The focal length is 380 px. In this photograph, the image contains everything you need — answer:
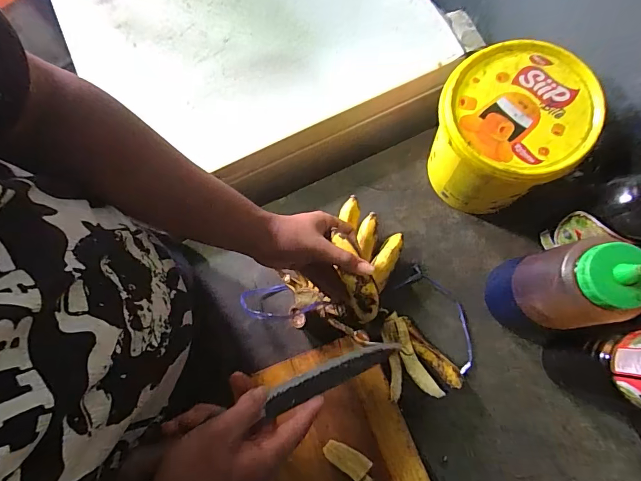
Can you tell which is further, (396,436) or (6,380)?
(396,436)

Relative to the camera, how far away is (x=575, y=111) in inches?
16.53

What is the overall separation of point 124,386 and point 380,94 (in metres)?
0.484

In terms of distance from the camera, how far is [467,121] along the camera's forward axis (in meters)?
0.431

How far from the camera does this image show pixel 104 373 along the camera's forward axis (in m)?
0.248

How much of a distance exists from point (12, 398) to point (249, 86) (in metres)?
0.500

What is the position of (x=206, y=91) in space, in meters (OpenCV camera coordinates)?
(-0.172, -0.226, 0.582)

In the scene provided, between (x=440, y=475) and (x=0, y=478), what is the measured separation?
476mm

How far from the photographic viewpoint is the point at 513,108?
1.405ft

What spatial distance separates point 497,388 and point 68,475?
0.481 m

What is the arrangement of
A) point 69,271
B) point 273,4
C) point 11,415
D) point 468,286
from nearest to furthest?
point 11,415
point 69,271
point 468,286
point 273,4

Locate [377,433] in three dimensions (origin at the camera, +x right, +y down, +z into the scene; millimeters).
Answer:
(72, 245, 486)

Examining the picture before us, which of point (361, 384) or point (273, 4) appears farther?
point (273, 4)

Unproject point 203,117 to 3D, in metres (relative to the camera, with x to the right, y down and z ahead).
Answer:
(-0.181, -0.189, 0.592)

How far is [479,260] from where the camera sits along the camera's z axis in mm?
551

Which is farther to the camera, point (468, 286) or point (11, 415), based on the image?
point (468, 286)

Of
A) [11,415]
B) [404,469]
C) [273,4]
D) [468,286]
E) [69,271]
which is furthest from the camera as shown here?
[273,4]

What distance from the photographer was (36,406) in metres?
0.194

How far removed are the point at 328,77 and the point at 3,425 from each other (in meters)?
0.536

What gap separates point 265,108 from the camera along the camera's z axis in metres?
0.589

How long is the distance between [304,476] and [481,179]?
16.49 inches

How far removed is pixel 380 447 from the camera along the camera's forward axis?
0.482m

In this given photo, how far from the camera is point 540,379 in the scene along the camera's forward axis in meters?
0.509
